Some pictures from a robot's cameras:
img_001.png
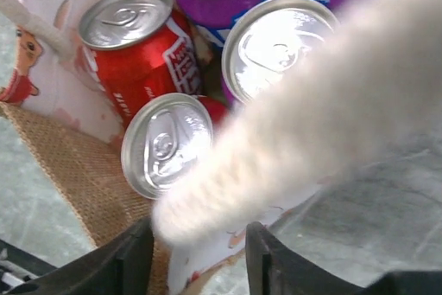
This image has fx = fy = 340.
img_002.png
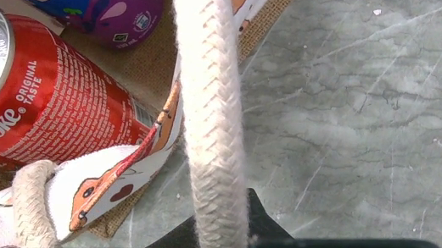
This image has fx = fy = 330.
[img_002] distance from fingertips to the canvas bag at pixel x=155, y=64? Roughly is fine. ~131 millimeters
